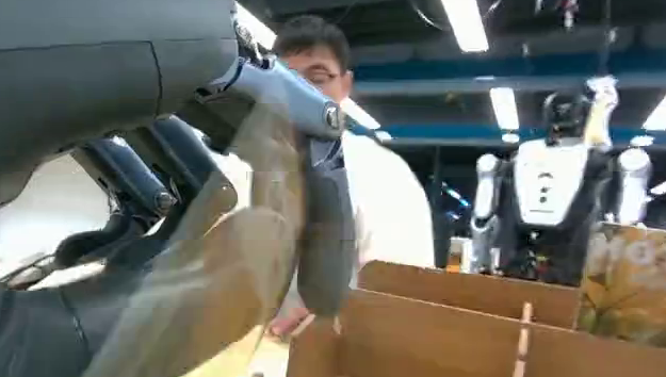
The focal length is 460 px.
- For this image, determine the depth of the surface at (603, 102).
a) 2.04 m b) 0.76 m c) 0.46 m d) 1.25 m
- a
- how far away is the surface at (507, 225) from the camera in this shot
a) 1.10 m b) 2.16 m
- b
- camera to the surface at (552, 117) distance pls
a) 2.18 m b) 3.62 m
- a
